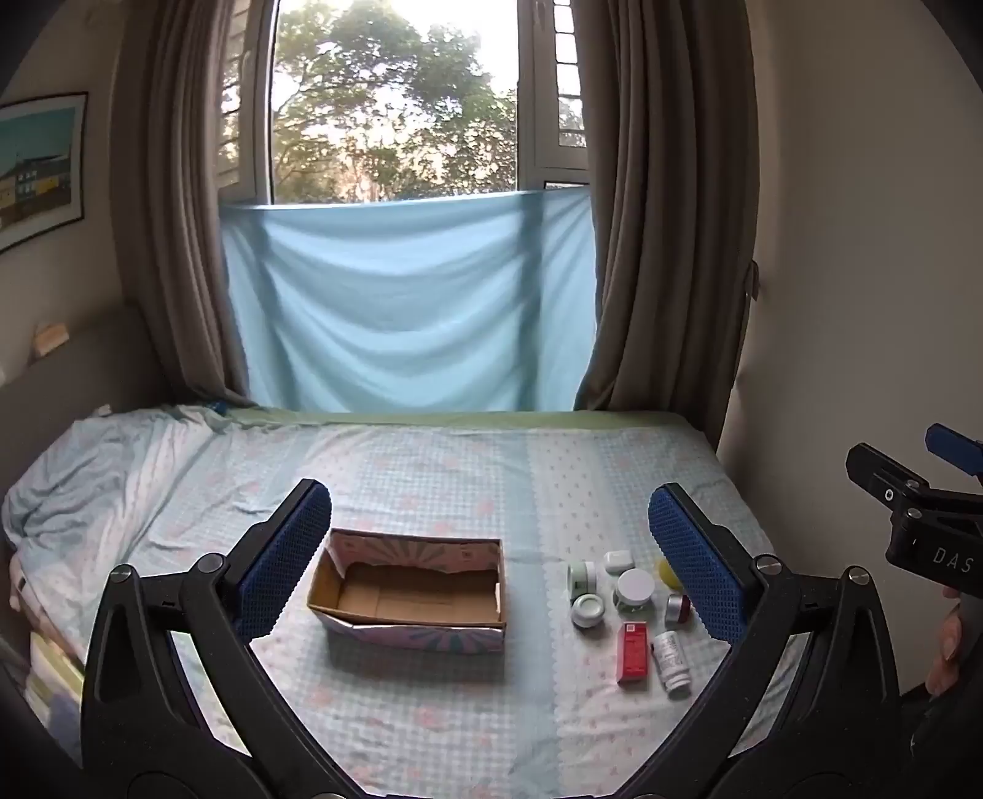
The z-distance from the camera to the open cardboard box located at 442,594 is 59 cm.
